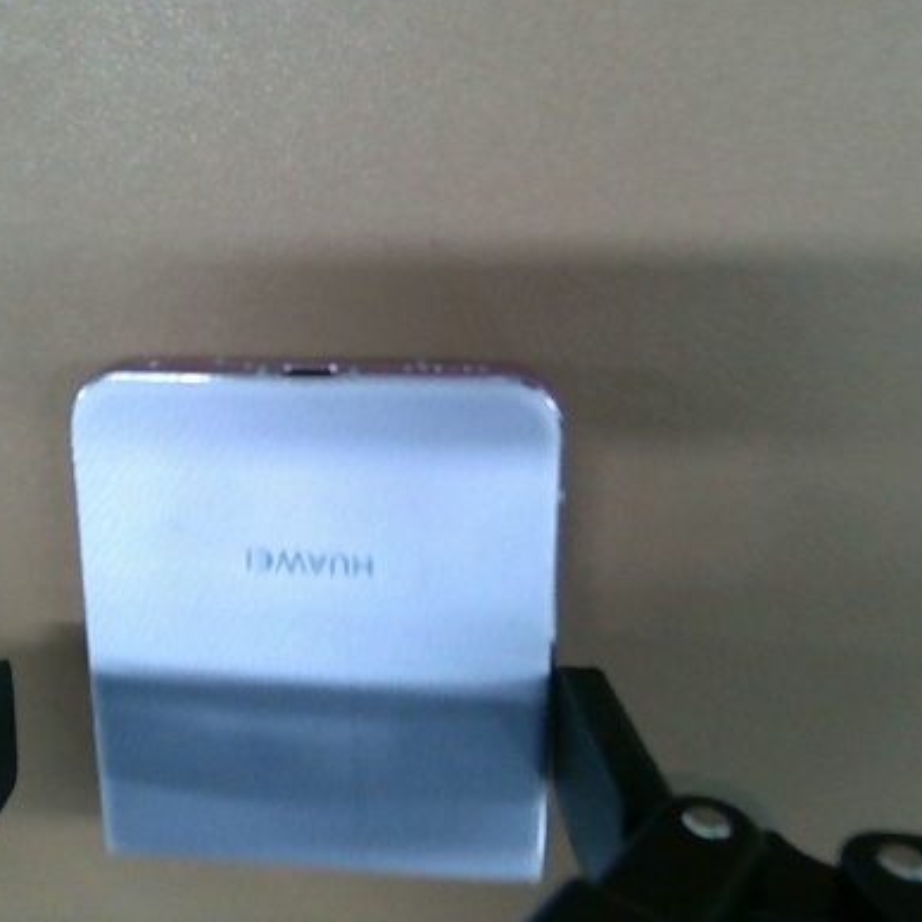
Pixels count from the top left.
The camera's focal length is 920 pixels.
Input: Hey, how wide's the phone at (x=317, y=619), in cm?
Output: 7.1 cm.
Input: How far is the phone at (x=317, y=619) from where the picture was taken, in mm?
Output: 139 mm.
